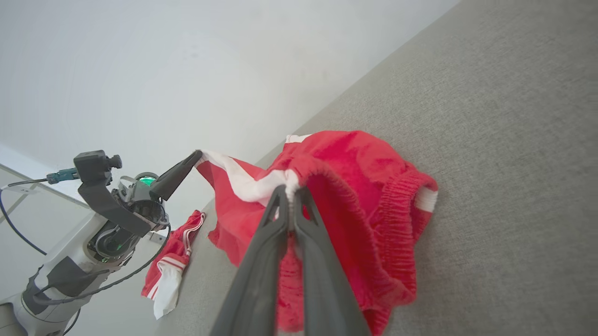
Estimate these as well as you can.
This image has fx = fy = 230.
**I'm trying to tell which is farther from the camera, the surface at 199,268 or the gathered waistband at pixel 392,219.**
the surface at 199,268

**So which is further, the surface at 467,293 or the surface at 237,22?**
the surface at 237,22

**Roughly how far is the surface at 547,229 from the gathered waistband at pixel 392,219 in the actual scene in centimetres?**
7.6 cm

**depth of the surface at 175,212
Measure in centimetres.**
113.7 cm

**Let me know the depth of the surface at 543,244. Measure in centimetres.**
10.6 cm

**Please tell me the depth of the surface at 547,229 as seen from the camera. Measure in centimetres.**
10.7 cm

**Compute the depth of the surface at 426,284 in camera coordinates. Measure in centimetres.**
13.7 cm

